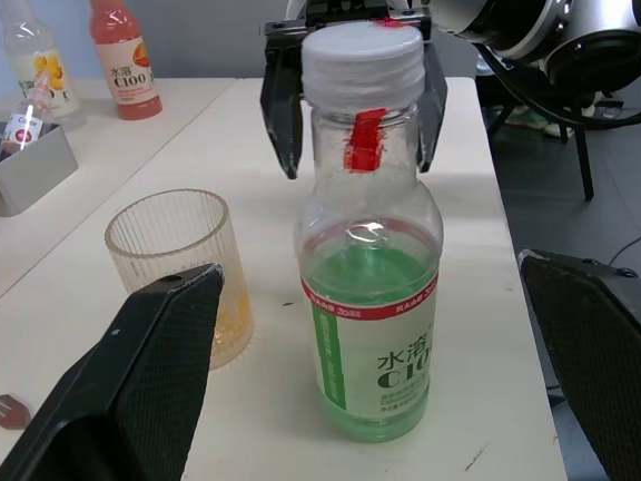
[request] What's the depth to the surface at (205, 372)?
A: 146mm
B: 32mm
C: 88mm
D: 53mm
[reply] C
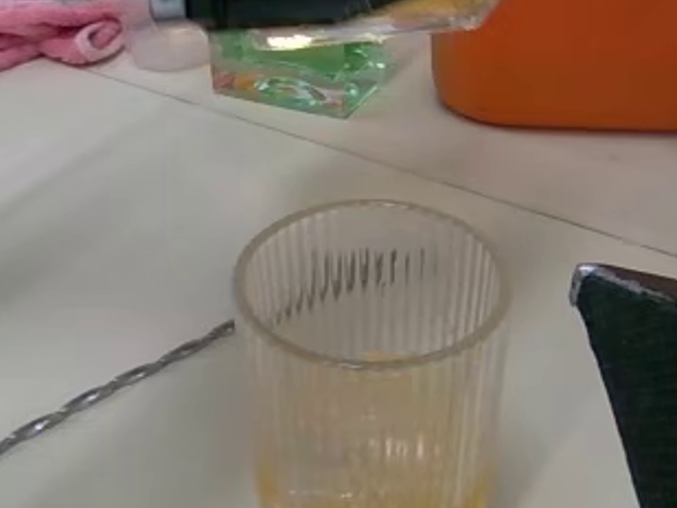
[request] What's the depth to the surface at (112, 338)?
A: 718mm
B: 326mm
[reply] B
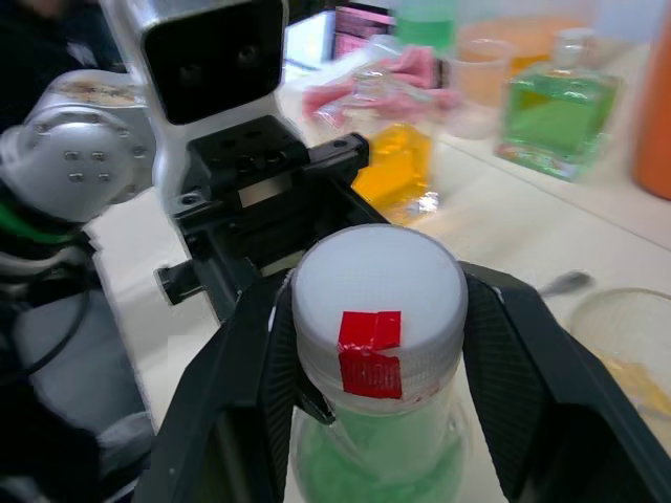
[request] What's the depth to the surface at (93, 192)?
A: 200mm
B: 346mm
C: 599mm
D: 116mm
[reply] A
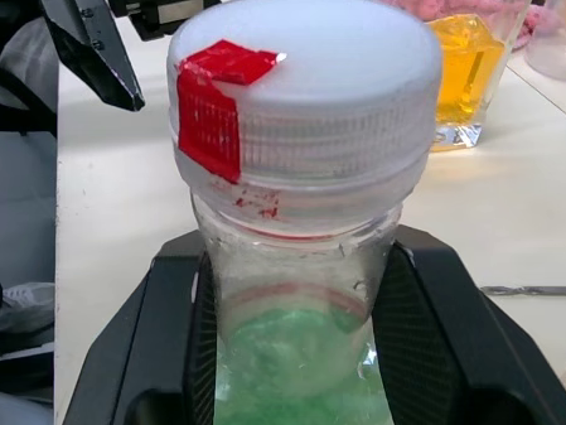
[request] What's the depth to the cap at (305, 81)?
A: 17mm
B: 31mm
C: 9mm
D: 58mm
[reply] D
